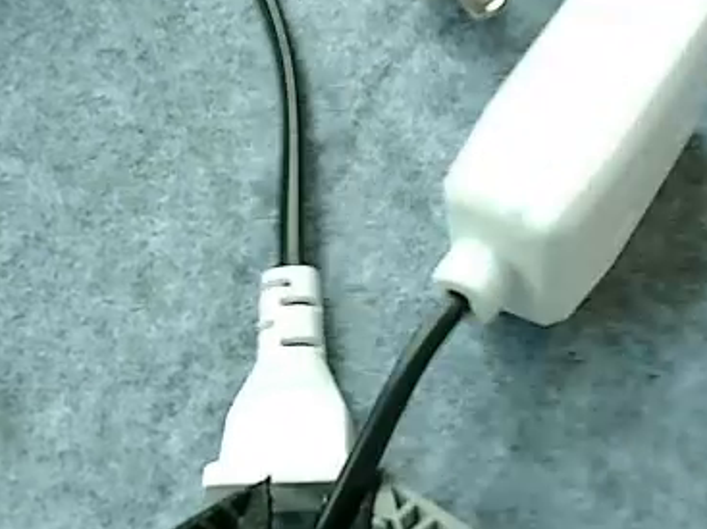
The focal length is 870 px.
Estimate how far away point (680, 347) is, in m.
0.13
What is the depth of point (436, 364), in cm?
13.6
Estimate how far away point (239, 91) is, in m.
0.16
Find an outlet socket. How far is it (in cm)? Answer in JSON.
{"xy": [584, 124], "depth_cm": 11.3}
